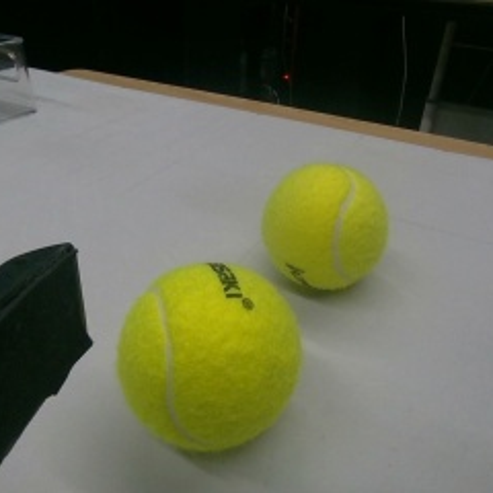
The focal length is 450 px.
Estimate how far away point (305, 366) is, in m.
0.202
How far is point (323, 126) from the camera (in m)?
0.460
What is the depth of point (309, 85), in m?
1.708
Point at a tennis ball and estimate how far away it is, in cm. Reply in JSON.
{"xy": [208, 352], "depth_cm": 13.6}
